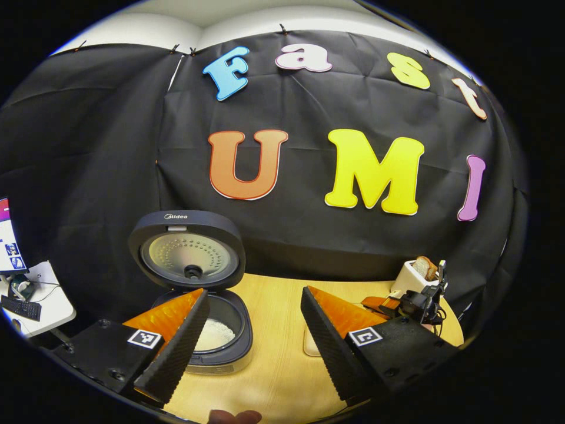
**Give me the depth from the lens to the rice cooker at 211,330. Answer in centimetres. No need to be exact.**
approximately 36 cm

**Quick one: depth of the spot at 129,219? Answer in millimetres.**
approximately 620 mm

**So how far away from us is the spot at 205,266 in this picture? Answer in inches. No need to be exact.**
approximately 14 in

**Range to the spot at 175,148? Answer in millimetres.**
approximately 693 mm

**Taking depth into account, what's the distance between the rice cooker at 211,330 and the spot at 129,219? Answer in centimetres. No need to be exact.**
approximately 64 cm

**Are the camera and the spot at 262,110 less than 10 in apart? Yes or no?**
no

